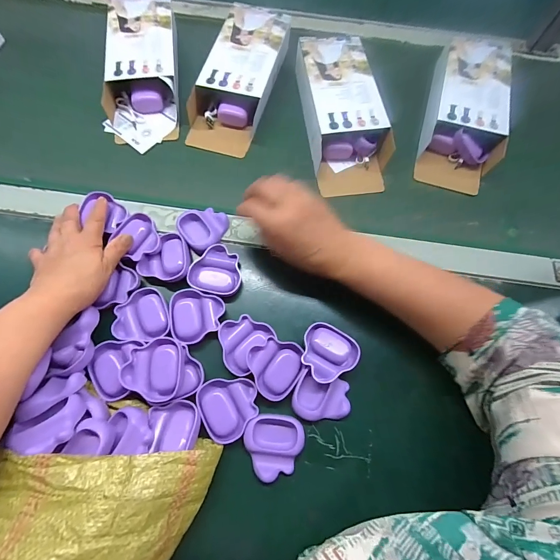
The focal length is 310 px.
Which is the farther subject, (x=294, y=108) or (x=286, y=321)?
(x=294, y=108)

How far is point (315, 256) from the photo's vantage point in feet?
1.076

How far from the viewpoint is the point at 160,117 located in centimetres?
46.7

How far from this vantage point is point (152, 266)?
38.2 cm

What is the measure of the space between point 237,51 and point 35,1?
40.8 cm

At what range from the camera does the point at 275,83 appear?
19.45 inches

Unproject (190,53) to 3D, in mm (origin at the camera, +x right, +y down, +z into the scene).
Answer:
(-152, -383, 525)

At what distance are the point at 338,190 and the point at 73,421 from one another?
40.6 centimetres

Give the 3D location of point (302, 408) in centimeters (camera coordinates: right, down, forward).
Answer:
(2.4, 13.6, 32.7)

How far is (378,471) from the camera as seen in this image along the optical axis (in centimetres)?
31.8

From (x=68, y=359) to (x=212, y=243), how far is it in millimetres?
197

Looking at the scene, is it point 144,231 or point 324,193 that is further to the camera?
point 324,193

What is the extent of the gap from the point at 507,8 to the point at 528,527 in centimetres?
85.3

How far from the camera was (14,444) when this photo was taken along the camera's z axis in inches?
10.53

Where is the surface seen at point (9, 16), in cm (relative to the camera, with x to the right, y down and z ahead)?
(-45.8, -44.6, 52.6)

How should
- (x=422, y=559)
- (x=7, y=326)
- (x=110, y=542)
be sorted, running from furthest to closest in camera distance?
1. (x=7, y=326)
2. (x=110, y=542)
3. (x=422, y=559)

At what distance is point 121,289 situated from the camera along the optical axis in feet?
1.208

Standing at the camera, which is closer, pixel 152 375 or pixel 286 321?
pixel 152 375

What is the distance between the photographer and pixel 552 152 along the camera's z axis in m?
0.531

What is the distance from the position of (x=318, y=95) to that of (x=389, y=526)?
482 millimetres

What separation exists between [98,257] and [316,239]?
0.238m

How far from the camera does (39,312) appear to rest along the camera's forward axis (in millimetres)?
286

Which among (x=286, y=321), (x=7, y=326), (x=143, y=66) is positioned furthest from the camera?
(x=143, y=66)
